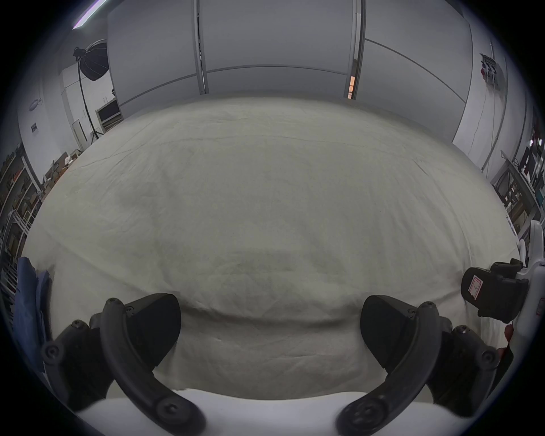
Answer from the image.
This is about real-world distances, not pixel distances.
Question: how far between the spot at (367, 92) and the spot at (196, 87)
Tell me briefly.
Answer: Just about 48.9 inches.

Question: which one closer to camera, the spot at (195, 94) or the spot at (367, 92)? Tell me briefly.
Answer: The spot at (367, 92) is nearer the lens.

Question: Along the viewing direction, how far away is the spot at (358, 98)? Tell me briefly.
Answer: It's roughly 32.3 inches from the lens.

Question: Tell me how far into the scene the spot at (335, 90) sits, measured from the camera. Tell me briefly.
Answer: That's 32.4 inches.

